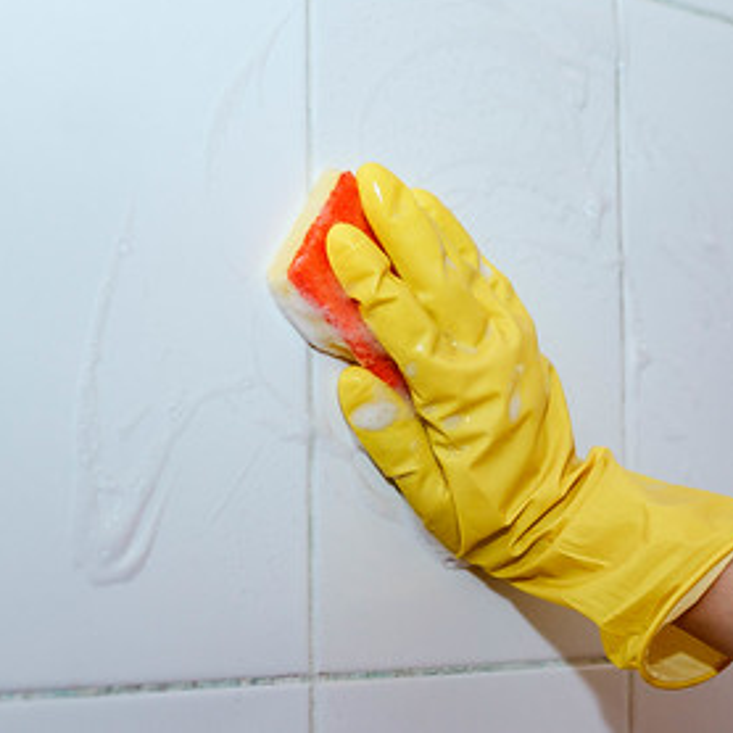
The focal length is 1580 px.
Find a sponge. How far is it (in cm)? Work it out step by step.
Location: (320, 283)
Edges: (317, 180), (404, 399)
Apparent size = sqrt((404 - 317)^2 + (399 - 180)^2) = 236 px
Physical size ≈ 9.9 cm
Depth = focal length * physical size / apparent size = 1580 * 9.9 / 236 = 66.3 cm
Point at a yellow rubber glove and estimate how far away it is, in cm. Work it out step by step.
Location: (518, 444)
Edges: (338, 228), (707, 676)
Apparent size = sqrt((707 - 338)^2 + (676 - 228)^2) = 580 px
Physical size ≈ 24.5 cm
Depth = focal length * physical size / apparent size = 1580 * 24.5 / 580 = 66.7 cm
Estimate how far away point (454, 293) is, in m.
0.659
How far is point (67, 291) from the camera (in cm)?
62.6
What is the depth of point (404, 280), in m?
0.664
